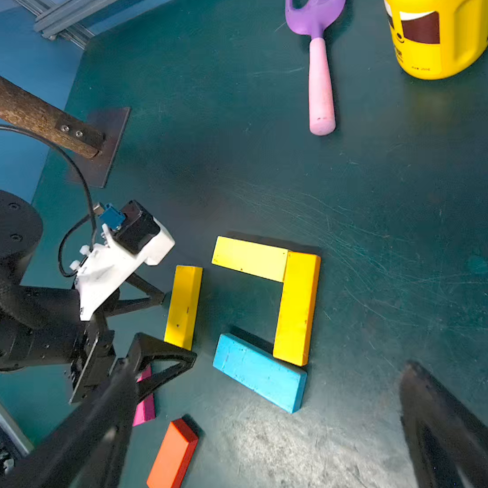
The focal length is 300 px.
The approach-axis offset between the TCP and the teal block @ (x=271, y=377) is 11 cm.
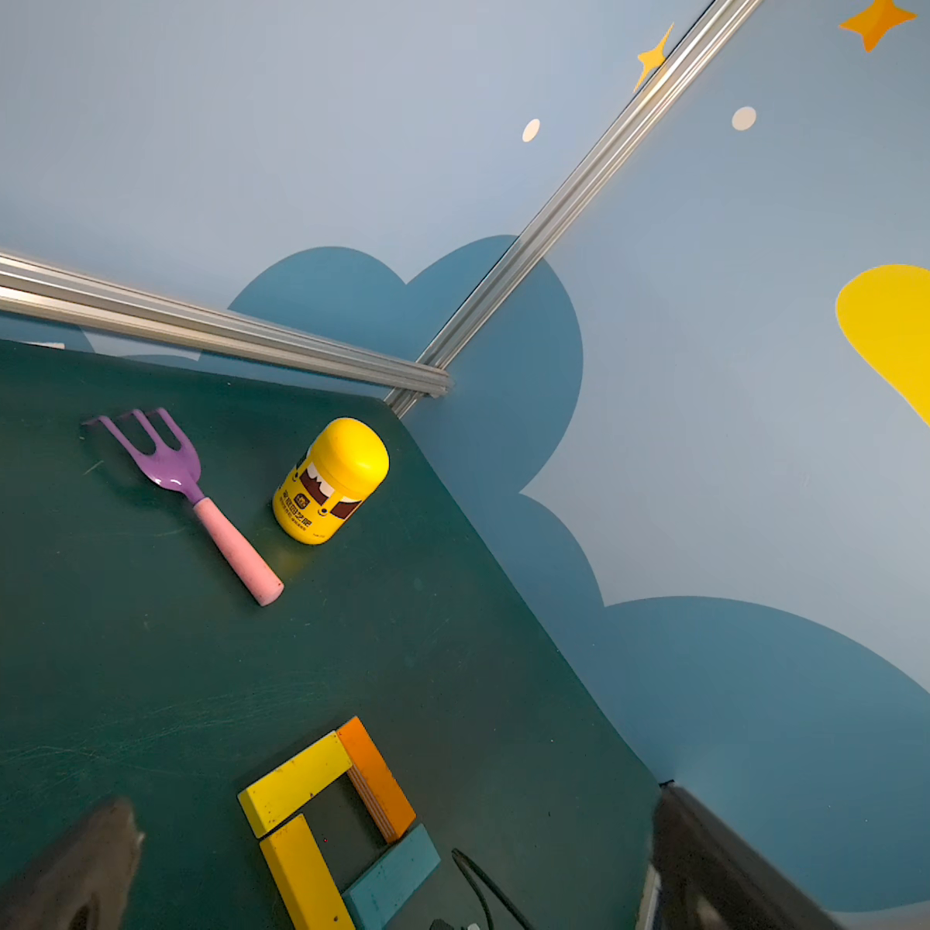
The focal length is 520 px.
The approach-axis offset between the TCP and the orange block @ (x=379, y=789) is 20 cm.
